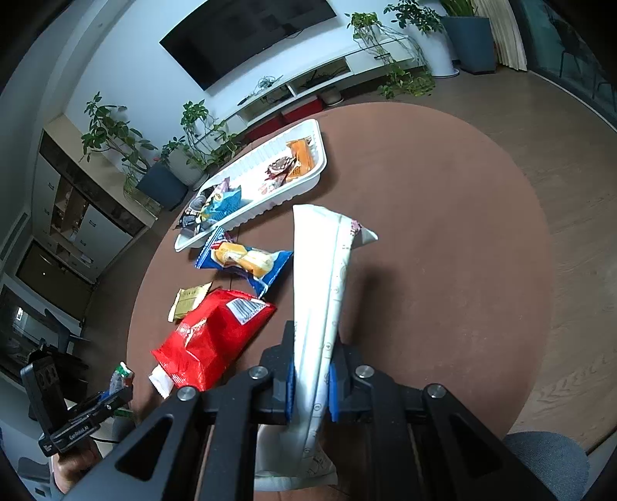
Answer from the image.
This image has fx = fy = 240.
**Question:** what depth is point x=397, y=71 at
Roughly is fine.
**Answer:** Approximately 125 cm.

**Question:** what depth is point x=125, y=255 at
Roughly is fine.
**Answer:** Approximately 275 cm.

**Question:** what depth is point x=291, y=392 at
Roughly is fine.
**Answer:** Approximately 7 cm.

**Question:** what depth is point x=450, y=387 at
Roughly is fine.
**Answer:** Approximately 11 cm.

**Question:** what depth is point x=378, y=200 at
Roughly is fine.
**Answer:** Approximately 23 cm.

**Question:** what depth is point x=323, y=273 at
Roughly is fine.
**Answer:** Approximately 9 cm.

